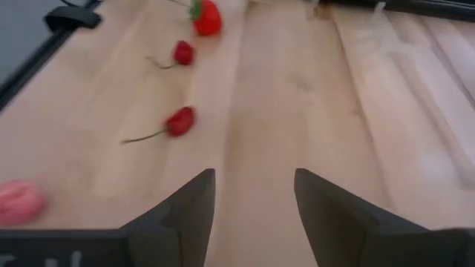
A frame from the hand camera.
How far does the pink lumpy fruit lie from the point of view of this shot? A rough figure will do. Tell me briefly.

It's roughly 15 cm from the lens.

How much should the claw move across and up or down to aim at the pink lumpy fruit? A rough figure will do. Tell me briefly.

Shift 14 cm left and 3 cm down.

